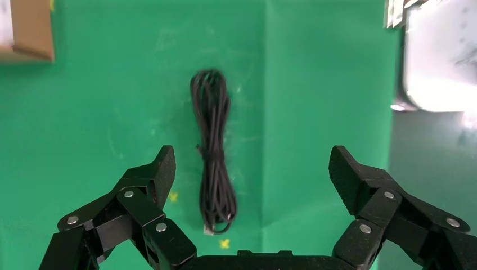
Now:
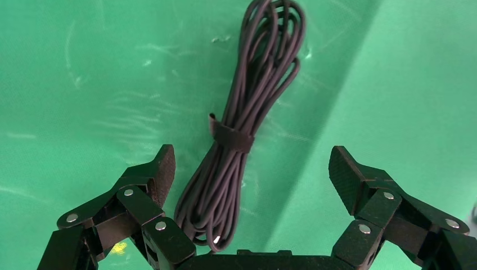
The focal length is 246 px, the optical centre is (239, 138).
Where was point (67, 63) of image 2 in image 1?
[112, 146]
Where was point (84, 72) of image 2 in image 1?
[122, 147]
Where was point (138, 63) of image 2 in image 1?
[148, 131]
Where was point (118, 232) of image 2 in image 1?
on the gripper
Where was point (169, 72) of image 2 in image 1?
[166, 130]
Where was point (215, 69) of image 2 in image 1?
[189, 119]
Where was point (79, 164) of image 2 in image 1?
hidden
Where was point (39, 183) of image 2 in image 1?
hidden
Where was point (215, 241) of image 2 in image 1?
[228, 217]
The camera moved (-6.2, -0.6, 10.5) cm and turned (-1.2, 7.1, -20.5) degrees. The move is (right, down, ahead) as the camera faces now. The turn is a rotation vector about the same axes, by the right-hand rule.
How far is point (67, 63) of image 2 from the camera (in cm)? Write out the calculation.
In image 1: (112, 146)
Lens distortion: small
Corrected for the turn = (112, 146) rotated by (1.2, -7.1, 20.5) degrees = (78, 87)
Shift in y = 87 - 63 = 24 px
Pixels from centre = 87 - 138 = -51 px
Depth = (focal length * move down - pixels from centre * move ahead) / shift = (246 * (-0.6) - (-51) * 10.5) / 24 = (-147.6 - (-535.5)) / 24 = 387.9 / 24 = 16.2 cm
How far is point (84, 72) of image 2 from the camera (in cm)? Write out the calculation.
In image 1: (122, 147)
Lens distortion: small
Corrected for the turn = (122, 147) rotated by (1.2, -7.1, 20.5) degrees = (88, 92)
Shift in y = 92 - 72 = 20 px
Pixels from centre = 92 - 138 = -46 px
Depth = (focal length * move down - pixels from centre * move ahead) / shift = (246 * (-0.6) - (-46) * 10.5) / 20 = (-147.6 - (-483)) / 20 = 335.4 / 20 = 16.8 cm
